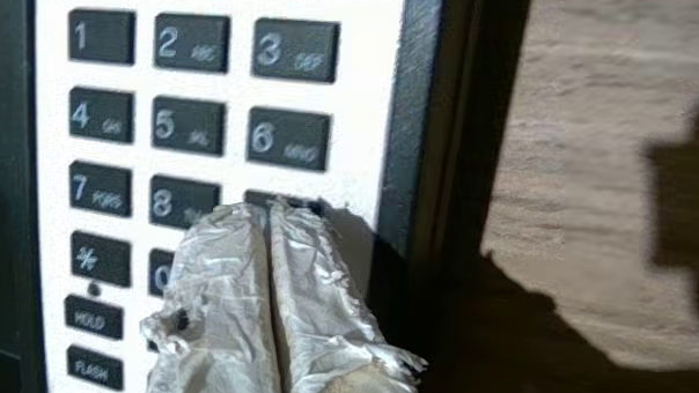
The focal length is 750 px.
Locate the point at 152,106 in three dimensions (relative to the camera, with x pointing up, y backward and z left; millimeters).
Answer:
(17, -136, 37)

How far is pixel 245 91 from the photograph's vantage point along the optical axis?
5.14 inches

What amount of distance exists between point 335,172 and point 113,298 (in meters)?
0.056

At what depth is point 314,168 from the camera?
128 mm

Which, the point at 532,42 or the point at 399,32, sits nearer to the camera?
the point at 399,32

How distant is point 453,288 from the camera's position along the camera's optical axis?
15.8cm

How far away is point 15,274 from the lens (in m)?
0.156

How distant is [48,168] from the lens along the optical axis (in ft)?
0.486

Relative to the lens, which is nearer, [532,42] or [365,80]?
[365,80]

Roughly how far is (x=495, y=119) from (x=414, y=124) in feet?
0.115

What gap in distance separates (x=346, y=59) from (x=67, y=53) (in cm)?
5.7

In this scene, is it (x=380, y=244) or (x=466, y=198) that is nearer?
(x=380, y=244)

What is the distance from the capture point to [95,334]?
0.151m

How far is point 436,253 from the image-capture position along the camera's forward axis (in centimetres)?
13.9

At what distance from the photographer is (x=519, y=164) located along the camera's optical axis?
0.152 meters

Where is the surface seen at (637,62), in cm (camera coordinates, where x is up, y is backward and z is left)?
(2.3, -14.4, -4.8)

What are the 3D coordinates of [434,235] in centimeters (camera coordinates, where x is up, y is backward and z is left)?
(-0.7, -13.6, -1.4)

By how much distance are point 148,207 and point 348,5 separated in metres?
0.053

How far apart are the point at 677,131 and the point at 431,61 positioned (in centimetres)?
5.1

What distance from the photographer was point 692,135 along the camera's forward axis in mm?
143
